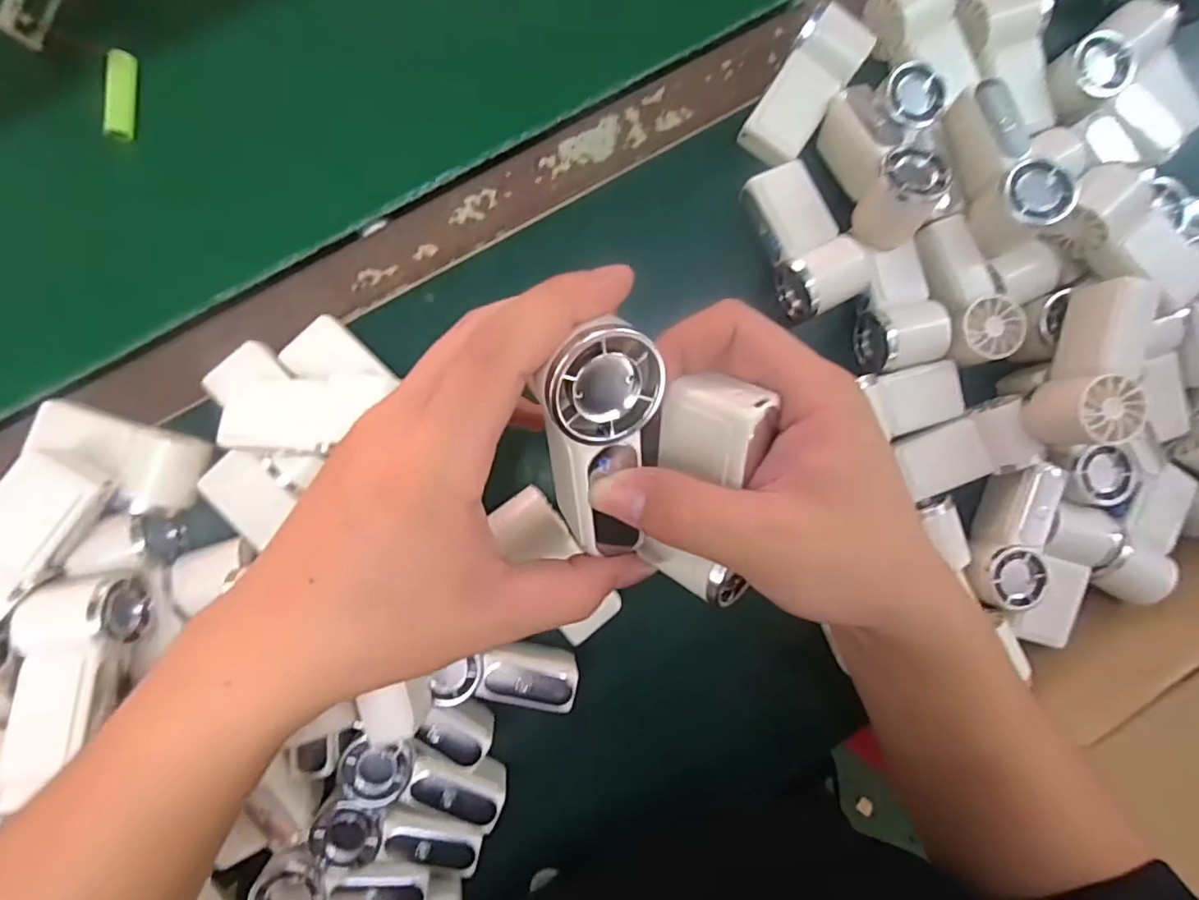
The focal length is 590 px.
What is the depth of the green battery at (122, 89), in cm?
37.0
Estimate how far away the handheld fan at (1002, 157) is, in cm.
35.1
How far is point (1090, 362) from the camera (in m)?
0.335
